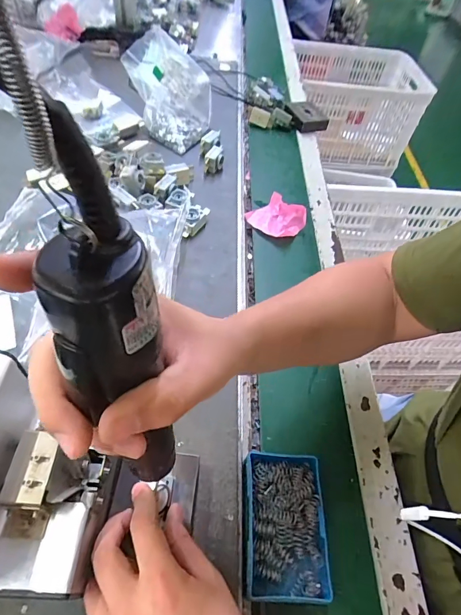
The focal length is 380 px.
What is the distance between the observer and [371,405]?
435mm

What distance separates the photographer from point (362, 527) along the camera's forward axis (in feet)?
1.180

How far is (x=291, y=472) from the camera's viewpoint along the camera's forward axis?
370 millimetres

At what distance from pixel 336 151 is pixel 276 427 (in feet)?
4.590

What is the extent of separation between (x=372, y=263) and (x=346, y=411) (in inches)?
6.91

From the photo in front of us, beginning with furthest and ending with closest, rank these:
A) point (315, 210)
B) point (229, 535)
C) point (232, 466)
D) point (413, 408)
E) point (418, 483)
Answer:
point (315, 210) → point (413, 408) → point (418, 483) → point (232, 466) → point (229, 535)

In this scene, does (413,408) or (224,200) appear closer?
(413,408)

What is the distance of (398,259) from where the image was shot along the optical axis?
35.5 centimetres

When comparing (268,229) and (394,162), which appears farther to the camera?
(394,162)

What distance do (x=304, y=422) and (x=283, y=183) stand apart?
430 millimetres

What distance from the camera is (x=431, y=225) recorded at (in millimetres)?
1040

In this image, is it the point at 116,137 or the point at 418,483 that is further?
the point at 116,137

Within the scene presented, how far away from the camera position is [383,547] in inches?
13.86

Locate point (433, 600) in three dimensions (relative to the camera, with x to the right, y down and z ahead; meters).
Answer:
(0.186, 0.268, 0.345)

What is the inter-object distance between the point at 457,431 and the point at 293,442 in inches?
6.16

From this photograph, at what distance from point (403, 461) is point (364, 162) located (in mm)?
1411

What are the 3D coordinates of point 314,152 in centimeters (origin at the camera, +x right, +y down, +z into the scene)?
(16.5, -30.7, 74.6)

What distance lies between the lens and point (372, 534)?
1.171 feet

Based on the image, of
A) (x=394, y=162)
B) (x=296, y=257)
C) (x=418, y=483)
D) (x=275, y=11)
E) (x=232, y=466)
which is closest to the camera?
(x=232, y=466)

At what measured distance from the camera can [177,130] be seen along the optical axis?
2.081 feet

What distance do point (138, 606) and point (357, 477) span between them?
245mm

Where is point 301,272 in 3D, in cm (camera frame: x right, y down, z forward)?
(10.4, -5.1, 55.4)

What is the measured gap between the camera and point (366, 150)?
153.4 cm
